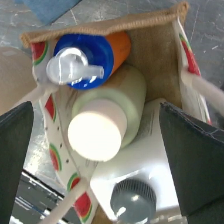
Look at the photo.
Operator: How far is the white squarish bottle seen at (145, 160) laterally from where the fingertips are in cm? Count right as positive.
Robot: 4.1
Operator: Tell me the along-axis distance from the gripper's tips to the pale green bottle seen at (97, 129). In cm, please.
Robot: 1.0
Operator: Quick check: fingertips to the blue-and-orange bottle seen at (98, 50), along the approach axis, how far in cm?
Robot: 6.2
